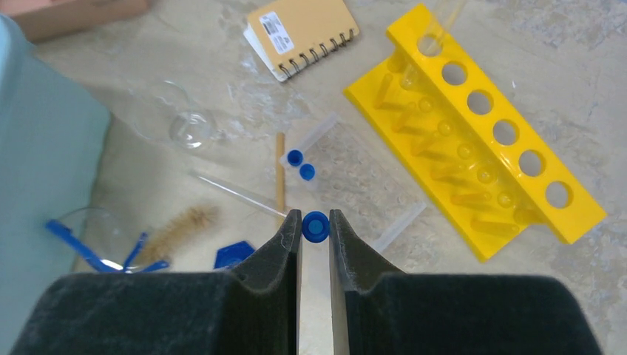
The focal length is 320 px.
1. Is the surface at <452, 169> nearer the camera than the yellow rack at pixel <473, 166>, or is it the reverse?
the surface at <452, 169>
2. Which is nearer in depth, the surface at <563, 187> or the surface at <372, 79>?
the surface at <563, 187>
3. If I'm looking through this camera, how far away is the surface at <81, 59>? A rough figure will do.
~37 centimeters
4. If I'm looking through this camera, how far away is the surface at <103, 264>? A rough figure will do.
~29 centimeters
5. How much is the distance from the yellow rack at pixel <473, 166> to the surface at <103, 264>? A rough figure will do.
~37 centimeters
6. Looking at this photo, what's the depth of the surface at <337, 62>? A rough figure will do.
~36 centimeters
